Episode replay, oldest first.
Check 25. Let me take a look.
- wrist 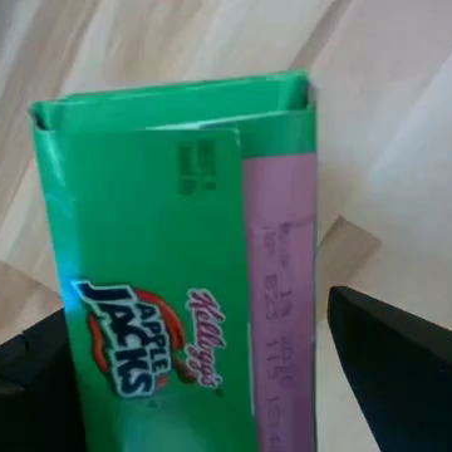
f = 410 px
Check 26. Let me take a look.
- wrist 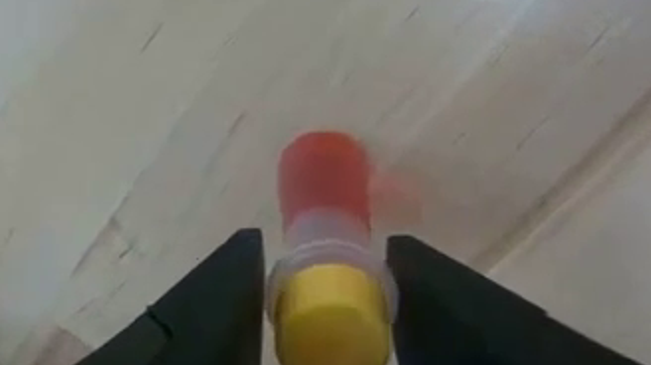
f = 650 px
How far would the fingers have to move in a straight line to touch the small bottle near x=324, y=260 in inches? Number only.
0.8
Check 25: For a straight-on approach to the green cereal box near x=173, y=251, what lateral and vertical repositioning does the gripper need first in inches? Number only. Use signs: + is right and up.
(-0.5, 1.3)
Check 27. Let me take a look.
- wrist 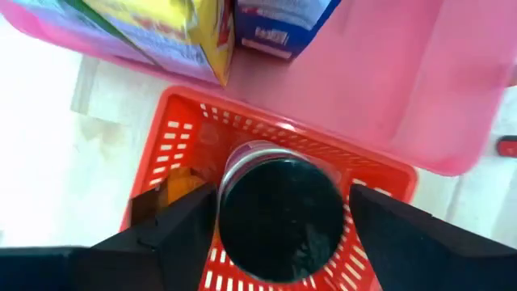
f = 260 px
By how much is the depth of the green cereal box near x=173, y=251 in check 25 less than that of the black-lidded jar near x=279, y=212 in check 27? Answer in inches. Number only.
1.1
